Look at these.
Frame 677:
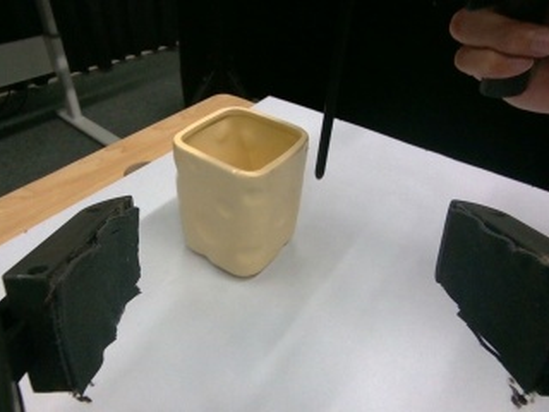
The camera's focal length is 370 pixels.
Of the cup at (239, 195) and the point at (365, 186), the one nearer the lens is the cup at (239, 195).
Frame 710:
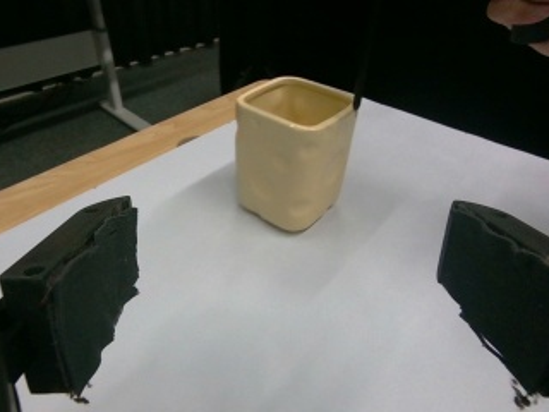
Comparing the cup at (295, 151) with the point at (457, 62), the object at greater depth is the point at (457, 62).
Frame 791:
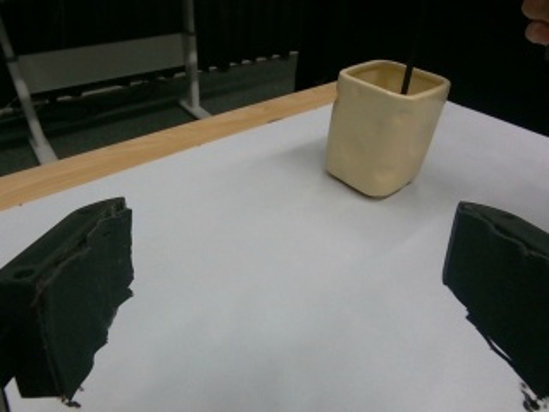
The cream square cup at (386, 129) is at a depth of 33.4 cm.
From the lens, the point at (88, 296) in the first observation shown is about 7.0 cm away.
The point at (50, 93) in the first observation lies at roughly 191.2 cm from the camera.
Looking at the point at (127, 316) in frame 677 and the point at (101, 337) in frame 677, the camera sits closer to the point at (101, 337) in frame 677.
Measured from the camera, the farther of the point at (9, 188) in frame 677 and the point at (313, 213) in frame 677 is the point at (9, 188) in frame 677.
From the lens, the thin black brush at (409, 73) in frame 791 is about 35.2 cm away.
